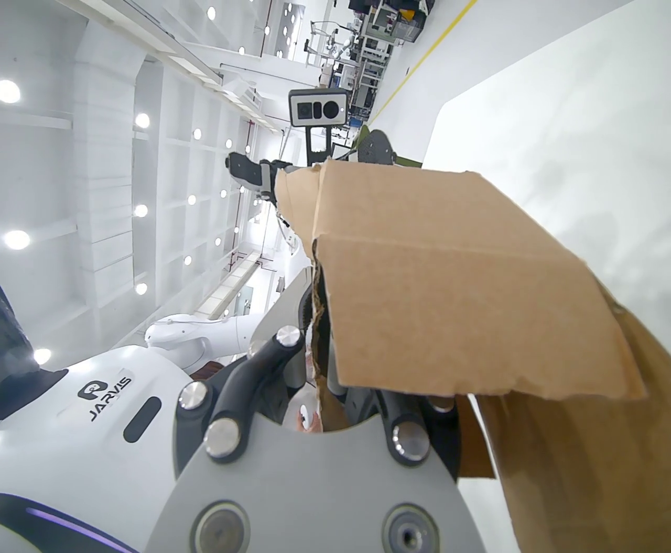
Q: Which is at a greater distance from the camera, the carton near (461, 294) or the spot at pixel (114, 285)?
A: the spot at pixel (114, 285)
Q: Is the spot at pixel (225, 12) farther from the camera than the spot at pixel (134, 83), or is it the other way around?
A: the spot at pixel (225, 12)
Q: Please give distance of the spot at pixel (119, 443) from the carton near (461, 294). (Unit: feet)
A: 1.4 feet
